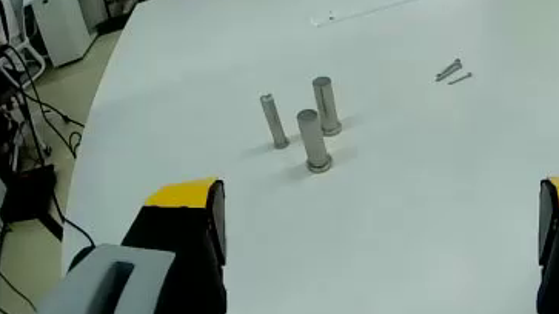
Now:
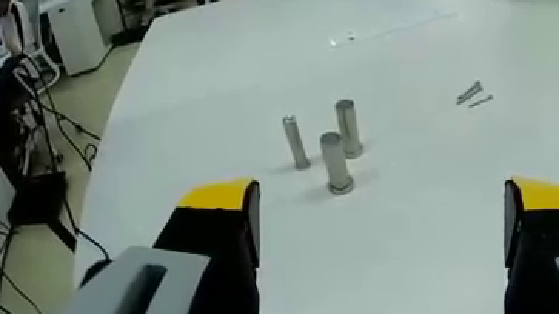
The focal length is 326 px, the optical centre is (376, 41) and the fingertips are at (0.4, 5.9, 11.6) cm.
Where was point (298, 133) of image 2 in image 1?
[276, 112]
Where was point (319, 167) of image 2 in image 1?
[297, 145]
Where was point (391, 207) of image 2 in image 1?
[370, 184]
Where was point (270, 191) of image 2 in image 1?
[242, 180]
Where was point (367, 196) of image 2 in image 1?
[346, 174]
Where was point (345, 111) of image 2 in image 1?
[322, 88]
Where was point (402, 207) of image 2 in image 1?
[380, 184]
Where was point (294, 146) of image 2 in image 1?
[273, 125]
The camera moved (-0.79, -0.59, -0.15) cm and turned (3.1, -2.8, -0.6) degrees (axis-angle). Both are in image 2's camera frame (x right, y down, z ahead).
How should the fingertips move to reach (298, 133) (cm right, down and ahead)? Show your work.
Match in image 1: (276, 112)
Lens distortion: small
Corrected for the turn = (276, 112) rotated by (-3.1, 2.8, 0.6) degrees = (291, 129)
Parallax in x = 291 - 298 = -7 px, too small to triangulate
Estimated depth ≈ 31.6 cm
Right of the camera ≈ -7.9 cm
Down from the camera ≈ 9.4 cm
Offset = (right, down, depth) - fingertips = (-7.9, 9.4, 31.6) - (0.4, 5.9, 11.6) = (-8.3, 3.5, 20.0) cm
Is that point where the fingertips would close? no
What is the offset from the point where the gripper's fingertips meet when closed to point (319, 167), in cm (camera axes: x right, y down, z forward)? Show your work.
Match in image 1: (297, 145)
Lens distortion: small
Corrected for the turn = (297, 145) rotated by (-3.1, 2.8, 0.6) degrees = (311, 163)
Parallax in x = 311 - 319 = -8 px, too small to triangulate
Estimated depth ≈ 32.9 cm
Right of the camera ≈ -6.1 cm
Down from the camera ≈ 13.5 cm
Offset = (right, down, depth) - fingertips = (-6.1, 13.5, 32.9) - (0.4, 5.9, 11.6) = (-6.5, 7.6, 21.3) cm
Is that point where the fingertips would close? no
